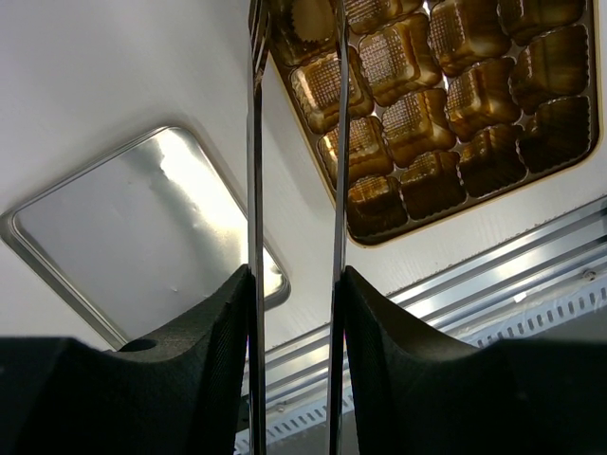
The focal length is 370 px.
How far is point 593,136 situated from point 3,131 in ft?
1.355

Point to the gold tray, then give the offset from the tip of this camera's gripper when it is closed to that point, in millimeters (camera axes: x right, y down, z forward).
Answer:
[417,104], offset (78, -101, 96)

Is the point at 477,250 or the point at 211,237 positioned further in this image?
the point at 477,250

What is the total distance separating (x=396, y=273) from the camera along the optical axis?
1.150 feet

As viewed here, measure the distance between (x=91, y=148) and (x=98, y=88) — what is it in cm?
4.5

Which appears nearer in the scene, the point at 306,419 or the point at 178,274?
the point at 178,274

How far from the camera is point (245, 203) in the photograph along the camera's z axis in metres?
0.308

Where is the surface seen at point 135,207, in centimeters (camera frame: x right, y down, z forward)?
(-13.9, -1.8, 30.4)

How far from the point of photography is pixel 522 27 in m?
0.241

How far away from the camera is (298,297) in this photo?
356 millimetres

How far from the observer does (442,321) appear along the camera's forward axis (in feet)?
1.251

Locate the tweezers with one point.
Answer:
[254,143]

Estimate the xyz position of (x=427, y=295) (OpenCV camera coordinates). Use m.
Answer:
(0.121, 0.065, 0.365)

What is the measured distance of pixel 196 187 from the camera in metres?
0.299

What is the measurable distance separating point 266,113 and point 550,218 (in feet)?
0.880

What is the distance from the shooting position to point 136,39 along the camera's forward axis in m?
0.249

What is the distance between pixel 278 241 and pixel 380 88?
0.152m

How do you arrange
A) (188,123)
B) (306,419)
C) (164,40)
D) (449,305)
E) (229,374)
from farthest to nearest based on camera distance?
1. (306,419)
2. (449,305)
3. (188,123)
4. (164,40)
5. (229,374)

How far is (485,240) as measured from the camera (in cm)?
34.0
